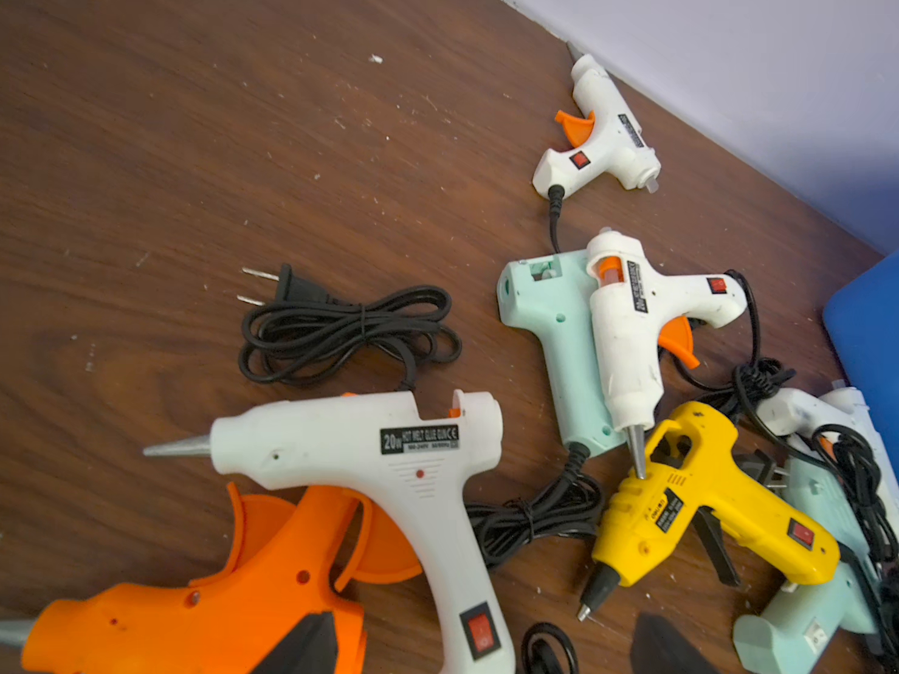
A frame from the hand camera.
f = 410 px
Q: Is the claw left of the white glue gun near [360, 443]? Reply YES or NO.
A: NO
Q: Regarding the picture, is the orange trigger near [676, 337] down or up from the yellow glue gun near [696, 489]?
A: up
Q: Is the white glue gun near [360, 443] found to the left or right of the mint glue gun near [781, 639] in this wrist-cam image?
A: left
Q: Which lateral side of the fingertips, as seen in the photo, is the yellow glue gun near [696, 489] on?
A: right
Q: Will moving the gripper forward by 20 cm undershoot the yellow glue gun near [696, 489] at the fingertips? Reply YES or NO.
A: NO
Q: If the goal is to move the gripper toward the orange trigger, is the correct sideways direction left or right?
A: right
